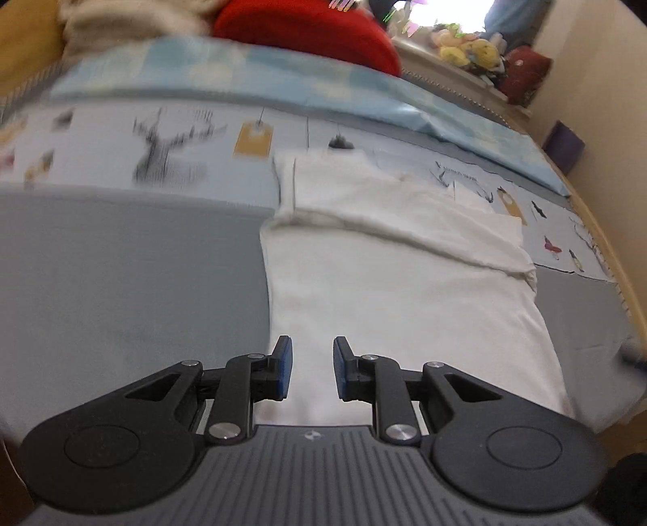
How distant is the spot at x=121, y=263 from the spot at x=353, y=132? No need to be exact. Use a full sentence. Taking depth into account, the spot at x=353, y=132 and the spot at x=121, y=263 are 0.54 m apart.
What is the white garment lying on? a grey, cloth-covered surface
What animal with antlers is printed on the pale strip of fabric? a deer
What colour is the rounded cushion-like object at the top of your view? The rounded cushion-like object is red.
